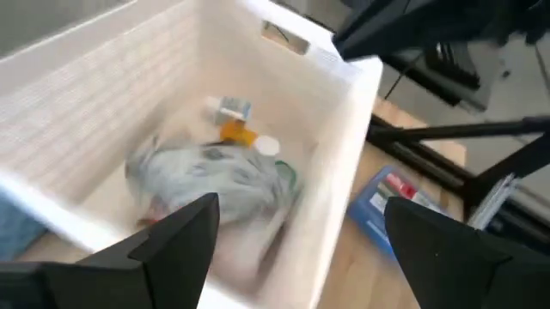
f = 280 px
Operator: Based on the photo, which is farther from the gripper's fingertips: the white pill bottle at pixel (267, 145) or the orange vial at pixel (236, 133)?
Options: the orange vial | the white pill bottle
Robot: the orange vial
Operator: Along the camera's axes, how far is it from the grey patterned pouch at pixel (210, 175) to the white pill bottle at pixel (267, 145) in each of left/right, up/down and forward/back?
Options: 6cm left / 4cm up / 10cm forward | 6cm left / 4cm down / 10cm forward | 6cm right / 4cm down / 10cm forward | 6cm right / 4cm up / 10cm forward
Robot: 6cm right / 4cm up / 10cm forward
